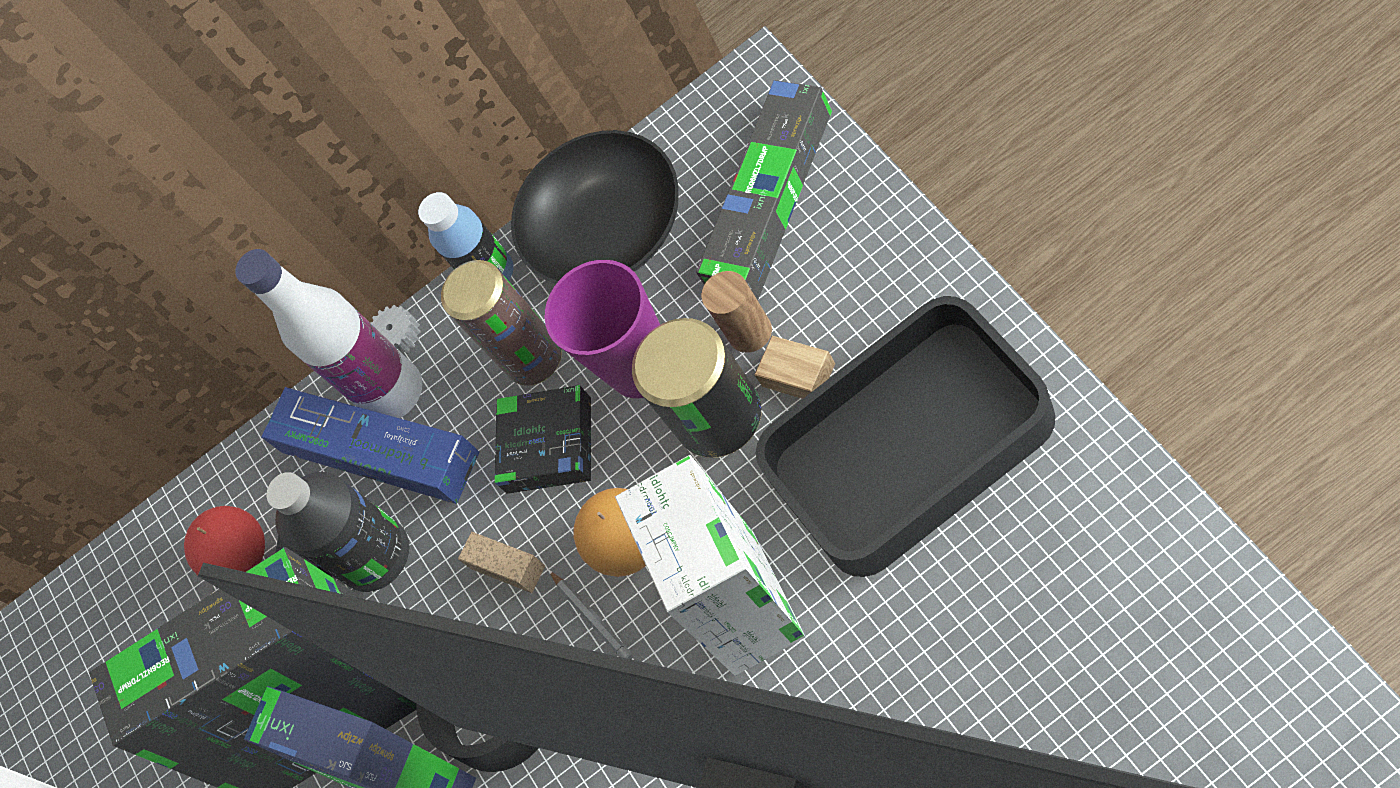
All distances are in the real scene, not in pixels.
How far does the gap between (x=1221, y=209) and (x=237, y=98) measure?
120.6 cm

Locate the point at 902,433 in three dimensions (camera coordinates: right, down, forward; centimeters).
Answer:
(15.7, 3.1, 137.9)

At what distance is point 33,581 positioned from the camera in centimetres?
201.1

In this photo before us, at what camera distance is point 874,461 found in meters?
1.377

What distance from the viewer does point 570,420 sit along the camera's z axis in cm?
144.9

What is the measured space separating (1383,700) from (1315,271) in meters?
1.044

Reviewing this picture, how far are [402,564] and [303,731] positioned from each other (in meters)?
0.252

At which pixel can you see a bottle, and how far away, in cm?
(338,529), 138.1 cm

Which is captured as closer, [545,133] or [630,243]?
[630,243]

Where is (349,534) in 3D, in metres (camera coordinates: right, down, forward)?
(-0.275, 0.110, 1.392)

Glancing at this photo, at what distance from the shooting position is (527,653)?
888 millimetres

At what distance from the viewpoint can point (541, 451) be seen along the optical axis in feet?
4.742

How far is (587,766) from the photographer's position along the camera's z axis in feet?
4.428

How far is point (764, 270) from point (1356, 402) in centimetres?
92.3

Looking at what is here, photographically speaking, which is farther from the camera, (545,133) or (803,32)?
(803,32)

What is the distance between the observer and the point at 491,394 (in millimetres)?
1516

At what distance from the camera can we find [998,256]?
2275mm

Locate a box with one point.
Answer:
[501, 562]

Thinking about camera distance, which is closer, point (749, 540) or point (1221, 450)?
point (749, 540)
